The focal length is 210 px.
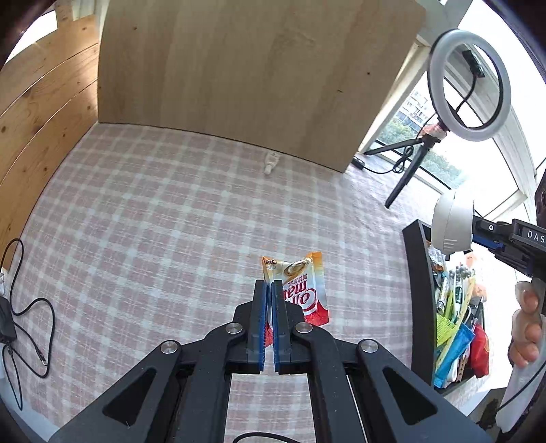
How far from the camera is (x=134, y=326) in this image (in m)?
0.176

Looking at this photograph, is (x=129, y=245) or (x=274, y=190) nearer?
(x=129, y=245)

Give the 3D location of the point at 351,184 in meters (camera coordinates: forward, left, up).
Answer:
(0.385, -0.160, 0.091)

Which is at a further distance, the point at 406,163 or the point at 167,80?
the point at 406,163

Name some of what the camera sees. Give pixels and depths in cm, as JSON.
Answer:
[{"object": "pink checked cloth", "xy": [170, 222], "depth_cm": 24.7}, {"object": "upright wooden board", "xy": [238, 68], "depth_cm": 25.2}]

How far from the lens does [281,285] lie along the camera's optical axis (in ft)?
0.363

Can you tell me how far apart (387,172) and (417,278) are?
28.8 centimetres

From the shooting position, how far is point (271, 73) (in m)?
0.258

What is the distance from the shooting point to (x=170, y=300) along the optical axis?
204 millimetres

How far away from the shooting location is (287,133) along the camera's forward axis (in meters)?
0.340

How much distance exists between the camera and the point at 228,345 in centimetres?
6.8

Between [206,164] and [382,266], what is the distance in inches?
13.09

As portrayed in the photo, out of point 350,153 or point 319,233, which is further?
point 350,153

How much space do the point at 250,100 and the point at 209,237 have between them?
9.07 inches

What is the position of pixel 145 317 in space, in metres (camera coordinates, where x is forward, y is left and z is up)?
(0.186, 0.136, -0.094)

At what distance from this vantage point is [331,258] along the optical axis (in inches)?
11.39

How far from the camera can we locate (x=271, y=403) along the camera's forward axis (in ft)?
0.578

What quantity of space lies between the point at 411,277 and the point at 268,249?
0.898ft
